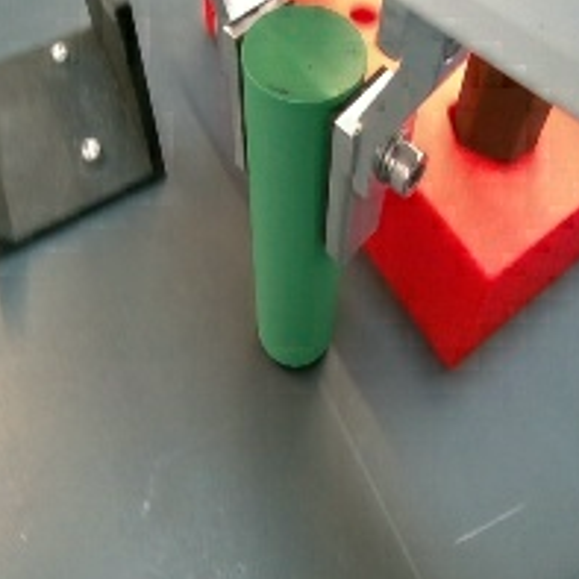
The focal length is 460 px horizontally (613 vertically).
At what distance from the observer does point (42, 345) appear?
19.7 cm

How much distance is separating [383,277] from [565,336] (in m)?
0.080

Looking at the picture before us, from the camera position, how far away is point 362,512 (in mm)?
167

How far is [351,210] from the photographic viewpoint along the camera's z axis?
0.129m

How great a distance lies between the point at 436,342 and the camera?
19.2cm

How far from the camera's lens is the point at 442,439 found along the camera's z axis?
0.588ft

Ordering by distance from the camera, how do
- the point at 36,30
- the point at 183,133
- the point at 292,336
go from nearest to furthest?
1. the point at 292,336
2. the point at 183,133
3. the point at 36,30

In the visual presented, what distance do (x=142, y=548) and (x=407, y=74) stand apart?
0.144m

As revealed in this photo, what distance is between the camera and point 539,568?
6.28 inches

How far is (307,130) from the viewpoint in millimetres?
118

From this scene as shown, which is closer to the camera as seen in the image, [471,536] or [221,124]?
[471,536]

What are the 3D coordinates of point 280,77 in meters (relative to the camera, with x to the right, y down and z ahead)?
(-0.002, -0.040, 0.115)

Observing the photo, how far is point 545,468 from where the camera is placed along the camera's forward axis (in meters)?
0.175

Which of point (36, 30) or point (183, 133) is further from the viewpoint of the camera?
point (36, 30)

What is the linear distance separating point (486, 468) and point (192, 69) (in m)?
0.232

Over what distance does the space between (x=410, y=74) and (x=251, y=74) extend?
0.129 ft

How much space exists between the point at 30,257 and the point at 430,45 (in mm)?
198

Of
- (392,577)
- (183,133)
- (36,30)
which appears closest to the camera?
(392,577)

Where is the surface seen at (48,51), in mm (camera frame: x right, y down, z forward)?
(-150, -112, 279)

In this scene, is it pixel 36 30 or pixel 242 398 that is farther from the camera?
pixel 36 30

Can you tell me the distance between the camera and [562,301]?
20.8cm

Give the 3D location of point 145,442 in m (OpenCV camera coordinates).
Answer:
(-0.056, 0.045, 0.178)

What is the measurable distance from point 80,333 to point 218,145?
105 millimetres
